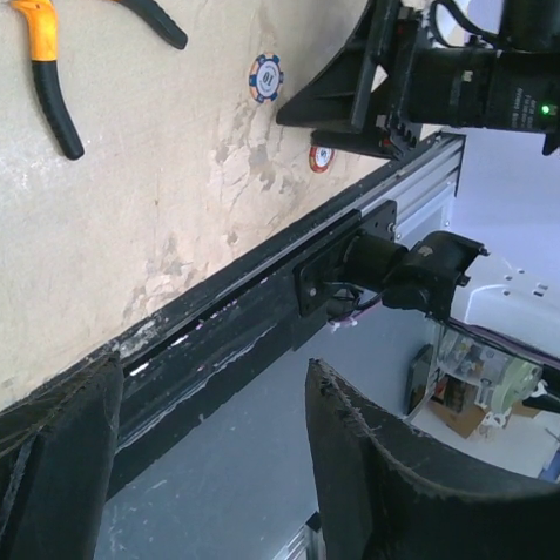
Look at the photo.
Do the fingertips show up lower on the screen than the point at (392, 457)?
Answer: No.
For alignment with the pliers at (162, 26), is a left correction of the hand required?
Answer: Yes
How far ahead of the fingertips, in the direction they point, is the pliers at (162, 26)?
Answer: 26 centimetres in the pointing direction.
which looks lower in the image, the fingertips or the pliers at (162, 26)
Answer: The fingertips are lower in the image.
